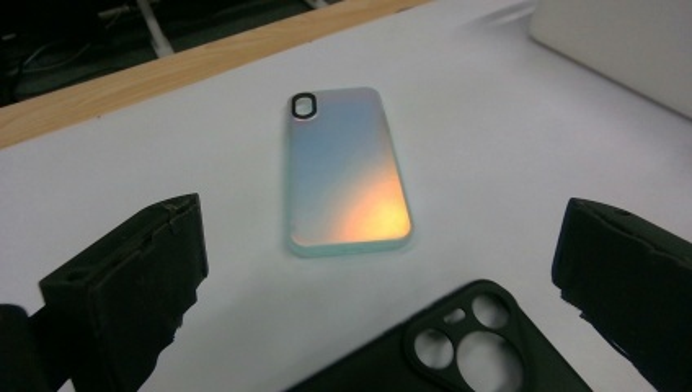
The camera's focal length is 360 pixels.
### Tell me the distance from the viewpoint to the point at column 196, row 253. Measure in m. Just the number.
0.08

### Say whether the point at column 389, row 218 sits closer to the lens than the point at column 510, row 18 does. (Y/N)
Y

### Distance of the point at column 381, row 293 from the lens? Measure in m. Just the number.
0.19

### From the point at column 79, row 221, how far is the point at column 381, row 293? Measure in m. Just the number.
0.19

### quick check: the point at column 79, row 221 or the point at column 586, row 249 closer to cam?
point at column 586, row 249

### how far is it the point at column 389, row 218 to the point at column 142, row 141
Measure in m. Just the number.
0.20

